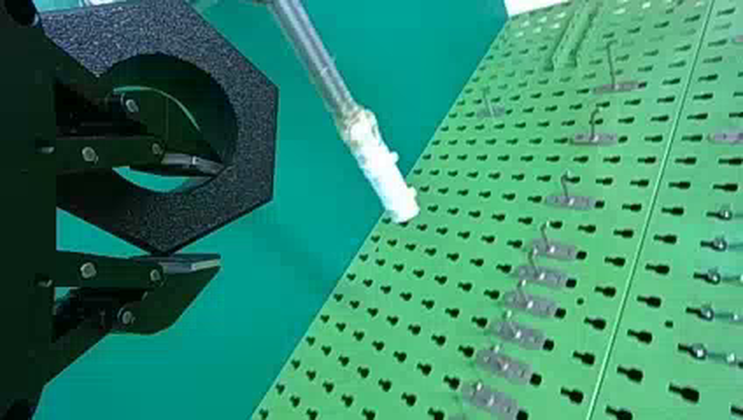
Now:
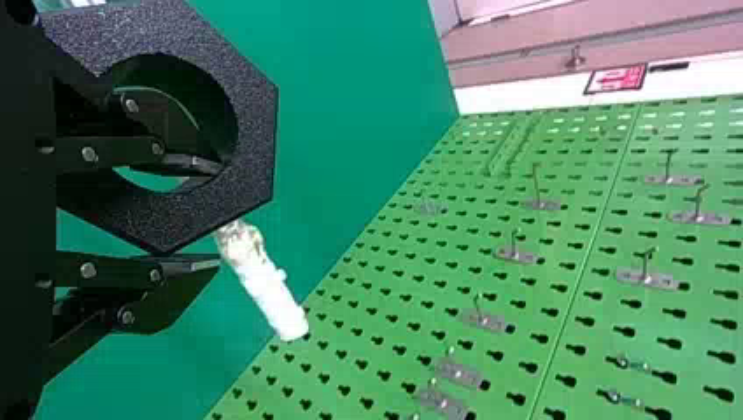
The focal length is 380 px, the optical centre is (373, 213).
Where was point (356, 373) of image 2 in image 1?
[450, 264]
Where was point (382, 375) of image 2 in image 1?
[475, 263]
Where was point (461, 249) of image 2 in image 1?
[535, 142]
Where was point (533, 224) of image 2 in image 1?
[609, 107]
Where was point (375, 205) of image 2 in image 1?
[436, 116]
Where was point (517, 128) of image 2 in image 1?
[577, 16]
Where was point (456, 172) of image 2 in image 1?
[515, 73]
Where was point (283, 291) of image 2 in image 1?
[396, 172]
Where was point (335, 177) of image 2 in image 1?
[397, 91]
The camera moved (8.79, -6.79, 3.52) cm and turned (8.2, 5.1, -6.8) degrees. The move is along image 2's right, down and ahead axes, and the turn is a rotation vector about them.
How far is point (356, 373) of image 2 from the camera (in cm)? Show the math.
Same point in image 1: (450, 264)
Lens distortion: small
Corrected for the turn = (450, 264) rotated by (-8.2, -5.1, 6.8) degrees = (407, 327)
Disparity in x = 407 - 356 = 51 px
Pixels from centre = 407 - 373 = 34 px
Depth = (focal length × move right - pixels from centre × move ahead) / disparity = (380 × 8.79 - 34 × 3.52) / 51 = (3340.2 - 119.68) / 51 = 3220.52 / 51 = 63.1 cm
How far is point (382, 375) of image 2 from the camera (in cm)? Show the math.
Same point in image 1: (475, 263)
Lens distortion: small
Corrected for the turn = (475, 263) rotated by (-8.2, -5.1, 6.8) degrees = (432, 328)
Disparity in x = 432 - 382 = 50 px
Pixels from centre = 432 - 373 = 59 px
Depth = (focal length × move right - pixels from centre × move ahead) / disparity = (380 × 8.79 - 59 × 3.52) / 50 = (3340.2 - 207.68) / 50 = 3132.52 / 50 = 62.7 cm
